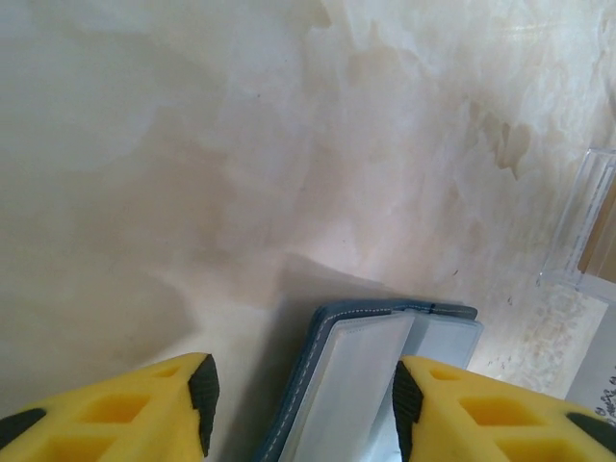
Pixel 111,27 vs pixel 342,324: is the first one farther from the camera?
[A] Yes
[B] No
[B]
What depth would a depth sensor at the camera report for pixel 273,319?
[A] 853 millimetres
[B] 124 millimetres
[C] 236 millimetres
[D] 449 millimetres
[B]
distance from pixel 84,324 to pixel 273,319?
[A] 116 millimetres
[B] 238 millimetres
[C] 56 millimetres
[C]
